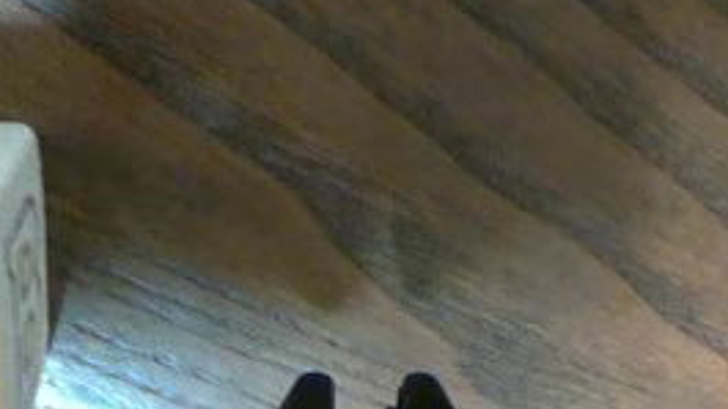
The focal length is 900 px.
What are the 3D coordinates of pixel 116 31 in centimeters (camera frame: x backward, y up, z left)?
(-9.5, 1.9, 2.7)

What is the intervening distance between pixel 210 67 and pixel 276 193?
0.02 metres

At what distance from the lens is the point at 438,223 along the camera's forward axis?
0.11m

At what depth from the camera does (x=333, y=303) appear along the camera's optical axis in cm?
11.1

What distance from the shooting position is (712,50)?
111 millimetres

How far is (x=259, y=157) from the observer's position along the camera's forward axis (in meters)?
0.10

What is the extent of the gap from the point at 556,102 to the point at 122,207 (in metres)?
0.05

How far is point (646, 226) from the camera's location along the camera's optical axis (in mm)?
116

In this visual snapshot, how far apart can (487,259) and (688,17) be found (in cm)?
3.9

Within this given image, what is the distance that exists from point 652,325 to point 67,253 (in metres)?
0.07

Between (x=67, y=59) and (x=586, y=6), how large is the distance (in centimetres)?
6.0

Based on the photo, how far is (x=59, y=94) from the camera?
9.6 centimetres

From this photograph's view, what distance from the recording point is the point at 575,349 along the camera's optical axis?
120mm

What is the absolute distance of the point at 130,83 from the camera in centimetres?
9.7

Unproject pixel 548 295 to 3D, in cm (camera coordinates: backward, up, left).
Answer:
(-11.7, -1.1, -2.4)

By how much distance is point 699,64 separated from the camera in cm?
11.1

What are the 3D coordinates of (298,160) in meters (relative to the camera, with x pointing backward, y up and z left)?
(-0.104, 0.005, 0.008)

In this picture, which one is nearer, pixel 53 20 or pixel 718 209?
pixel 53 20

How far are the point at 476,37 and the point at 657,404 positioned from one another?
0.06m
